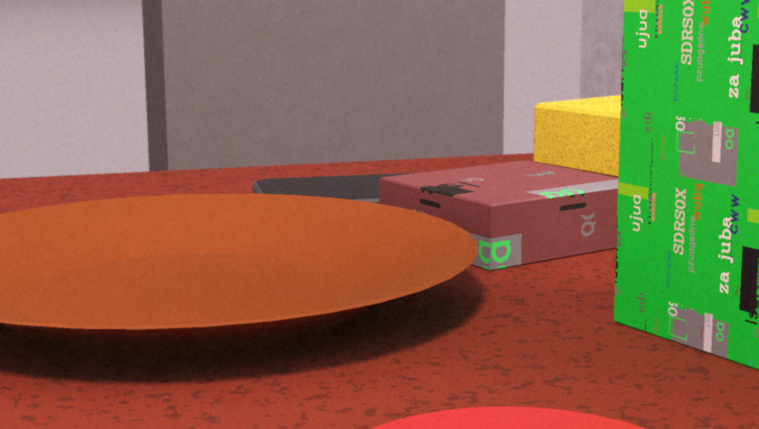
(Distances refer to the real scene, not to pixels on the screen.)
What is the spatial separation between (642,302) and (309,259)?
0.14 meters

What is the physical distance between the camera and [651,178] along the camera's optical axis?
1.322ft

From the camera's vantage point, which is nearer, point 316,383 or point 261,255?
point 316,383

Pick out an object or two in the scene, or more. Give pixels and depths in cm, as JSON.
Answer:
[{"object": "plate", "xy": [212, 268], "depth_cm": 48.7}]

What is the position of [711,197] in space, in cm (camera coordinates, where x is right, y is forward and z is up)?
(10.0, 38.2, 0.5)

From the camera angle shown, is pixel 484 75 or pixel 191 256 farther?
pixel 484 75

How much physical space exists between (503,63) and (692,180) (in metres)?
1.28

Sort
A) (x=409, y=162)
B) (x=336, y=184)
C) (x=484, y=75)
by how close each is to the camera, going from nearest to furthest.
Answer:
(x=336, y=184)
(x=409, y=162)
(x=484, y=75)

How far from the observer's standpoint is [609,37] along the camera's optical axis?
5.28 metres

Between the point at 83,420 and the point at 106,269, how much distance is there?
6.09 inches

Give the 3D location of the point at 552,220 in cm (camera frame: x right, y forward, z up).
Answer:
(7.0, 51.0, -0.2)

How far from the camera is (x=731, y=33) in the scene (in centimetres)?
36.9

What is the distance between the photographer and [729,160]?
1.229ft

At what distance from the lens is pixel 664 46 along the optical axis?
0.39 metres

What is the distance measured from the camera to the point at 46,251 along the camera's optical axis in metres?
0.49

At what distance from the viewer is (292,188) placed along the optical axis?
634 mm

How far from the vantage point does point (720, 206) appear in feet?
1.25
